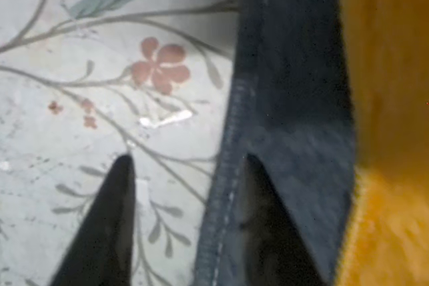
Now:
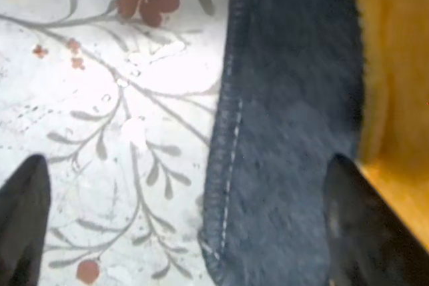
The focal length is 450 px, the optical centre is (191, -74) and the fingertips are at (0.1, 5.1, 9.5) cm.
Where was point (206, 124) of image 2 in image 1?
[206, 188]
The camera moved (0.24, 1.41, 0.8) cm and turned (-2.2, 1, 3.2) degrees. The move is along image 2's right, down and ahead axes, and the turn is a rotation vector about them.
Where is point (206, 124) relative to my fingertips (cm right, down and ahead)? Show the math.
Match in image 1: (206, 188)
Lens distortion: small, but non-square pixels can throw off triangulation
Depth by eye: about 12.0 cm
Right of the camera: about 0.4 cm
Down from the camera: about 4.9 cm
Offset = (right, down, depth) - fingertips = (0.4, 4.9, 12.0) - (0.1, 5.1, 9.5) = (0.3, -0.2, 2.5) cm
Would closing now pinch that exact spot? no
